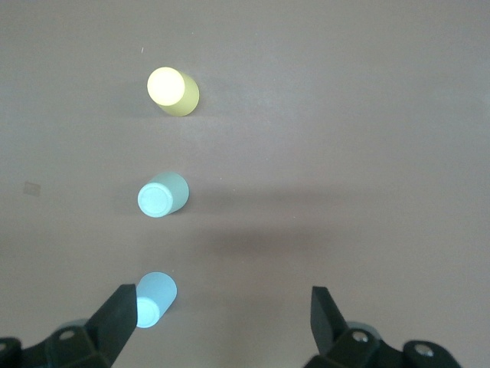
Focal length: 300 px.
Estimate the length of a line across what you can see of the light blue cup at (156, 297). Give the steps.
Real size ≈ 9.6 cm
Opposite edges: (156, 272), (156, 323)
Size in the image = 323 − 272 = 51 px
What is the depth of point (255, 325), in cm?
58.8
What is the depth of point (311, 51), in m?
0.512
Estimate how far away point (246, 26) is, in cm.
50.6
